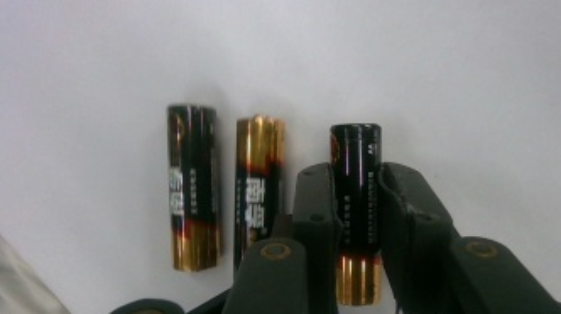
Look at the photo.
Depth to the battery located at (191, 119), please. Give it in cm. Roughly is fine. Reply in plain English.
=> The battery located at (191, 119) is at a depth of 11 cm.
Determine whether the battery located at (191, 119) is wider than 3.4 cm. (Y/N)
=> N
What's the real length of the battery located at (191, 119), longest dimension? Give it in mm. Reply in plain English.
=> Taking its longest dimension, the battery located at (191, 119) measures about 50 mm.
